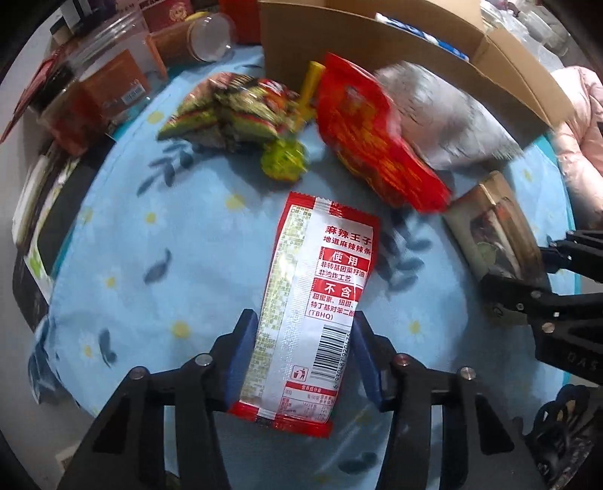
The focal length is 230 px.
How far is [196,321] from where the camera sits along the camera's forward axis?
0.391 ft

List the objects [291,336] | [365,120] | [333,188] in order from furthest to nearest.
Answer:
[333,188], [291,336], [365,120]

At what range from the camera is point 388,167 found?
3.76 inches

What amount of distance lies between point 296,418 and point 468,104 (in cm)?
20.2

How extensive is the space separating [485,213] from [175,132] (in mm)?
194

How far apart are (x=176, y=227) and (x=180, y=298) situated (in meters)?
0.045

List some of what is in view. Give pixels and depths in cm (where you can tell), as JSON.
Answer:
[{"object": "red snack bag", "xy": [372, 136], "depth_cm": 9.2}, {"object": "white patterned bag", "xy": [445, 117], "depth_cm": 9.0}, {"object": "pink garment", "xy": [580, 132]}, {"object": "blue flowered tablecloth", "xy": [158, 241], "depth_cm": 13.0}]

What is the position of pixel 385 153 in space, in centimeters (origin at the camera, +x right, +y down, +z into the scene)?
(3.8, -4.5, 9.1)

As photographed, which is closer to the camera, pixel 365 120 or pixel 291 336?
pixel 365 120

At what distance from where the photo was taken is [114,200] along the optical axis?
0.437 ft

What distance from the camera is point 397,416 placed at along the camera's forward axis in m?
0.050

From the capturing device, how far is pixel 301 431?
10.0cm

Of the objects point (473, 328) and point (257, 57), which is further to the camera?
point (257, 57)

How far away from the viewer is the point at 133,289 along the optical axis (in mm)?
121

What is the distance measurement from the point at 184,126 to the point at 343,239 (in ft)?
0.388

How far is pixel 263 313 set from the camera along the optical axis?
0.381ft

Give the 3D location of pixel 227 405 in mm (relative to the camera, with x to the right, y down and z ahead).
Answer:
(-24, 49, 61)

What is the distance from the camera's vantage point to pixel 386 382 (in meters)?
0.067
